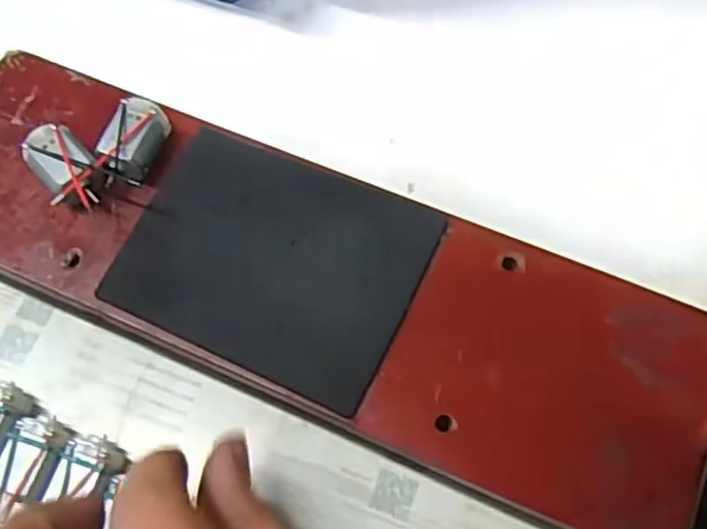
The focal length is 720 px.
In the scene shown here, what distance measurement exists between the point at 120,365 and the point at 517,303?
144mm

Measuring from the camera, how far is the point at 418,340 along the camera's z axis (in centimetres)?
23.7

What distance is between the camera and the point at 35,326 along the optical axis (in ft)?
0.88

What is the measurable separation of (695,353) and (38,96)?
256 millimetres

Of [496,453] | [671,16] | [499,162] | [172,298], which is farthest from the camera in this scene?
[499,162]

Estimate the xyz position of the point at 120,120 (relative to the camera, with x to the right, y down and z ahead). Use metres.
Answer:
(-0.083, -0.051, 0.256)

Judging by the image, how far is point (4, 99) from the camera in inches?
11.05

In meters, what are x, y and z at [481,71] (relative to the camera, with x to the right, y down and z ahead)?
(0.061, -0.092, 0.350)

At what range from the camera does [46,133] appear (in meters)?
0.26

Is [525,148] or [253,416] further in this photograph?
[525,148]

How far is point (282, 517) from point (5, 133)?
0.584 ft

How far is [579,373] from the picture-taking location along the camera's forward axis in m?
0.23

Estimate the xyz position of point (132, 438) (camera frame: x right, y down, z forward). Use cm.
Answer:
(-7.8, 6.2, 25.0)

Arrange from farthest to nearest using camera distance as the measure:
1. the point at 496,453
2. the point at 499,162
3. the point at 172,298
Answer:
the point at 499,162 > the point at 172,298 > the point at 496,453

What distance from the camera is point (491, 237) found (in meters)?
0.25

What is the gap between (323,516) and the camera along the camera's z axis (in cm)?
24.0

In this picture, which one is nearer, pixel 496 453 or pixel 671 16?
pixel 496 453

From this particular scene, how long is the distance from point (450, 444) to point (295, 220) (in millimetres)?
93

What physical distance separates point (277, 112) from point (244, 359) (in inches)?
6.19

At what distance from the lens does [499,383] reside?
0.23 metres

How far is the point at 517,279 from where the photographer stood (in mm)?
246

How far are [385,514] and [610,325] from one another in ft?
0.32

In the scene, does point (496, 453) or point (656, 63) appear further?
point (656, 63)
